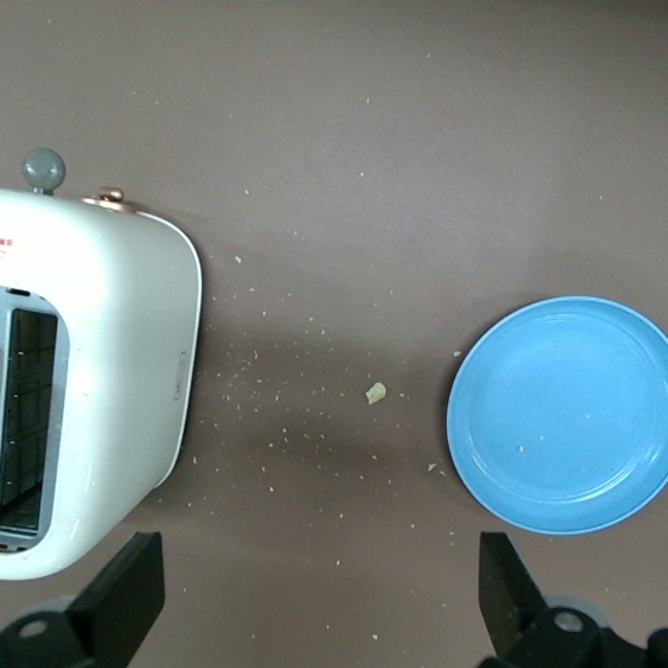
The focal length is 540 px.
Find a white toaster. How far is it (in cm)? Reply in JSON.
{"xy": [102, 362], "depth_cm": 29.2}
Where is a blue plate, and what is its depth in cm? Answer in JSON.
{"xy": [569, 414], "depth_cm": 45.3}
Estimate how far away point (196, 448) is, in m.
0.463
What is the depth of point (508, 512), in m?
0.454
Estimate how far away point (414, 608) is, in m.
0.483
